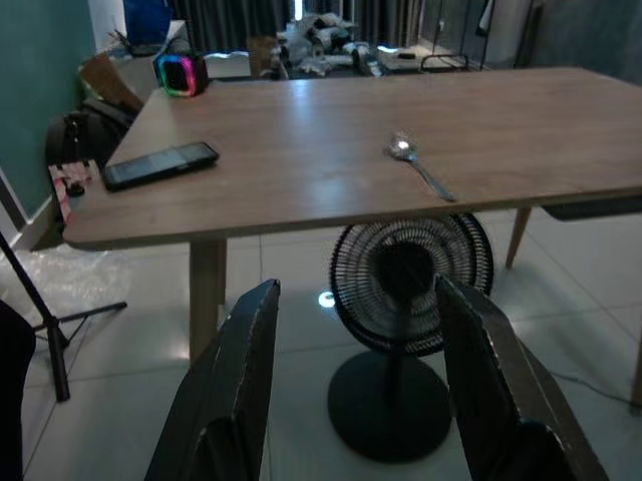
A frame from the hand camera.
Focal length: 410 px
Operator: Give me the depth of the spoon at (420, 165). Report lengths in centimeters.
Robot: It's 56.3 cm away.
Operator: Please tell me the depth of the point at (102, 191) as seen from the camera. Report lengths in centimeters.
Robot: Somewhere near 51.2 cm.
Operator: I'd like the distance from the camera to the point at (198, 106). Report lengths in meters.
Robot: 0.812 m from the camera.
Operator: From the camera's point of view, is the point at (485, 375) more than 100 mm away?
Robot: no
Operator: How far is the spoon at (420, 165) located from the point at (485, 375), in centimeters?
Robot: I get 51.4 cm.
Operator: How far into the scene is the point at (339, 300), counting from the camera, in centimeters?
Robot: That's 74.3 cm.
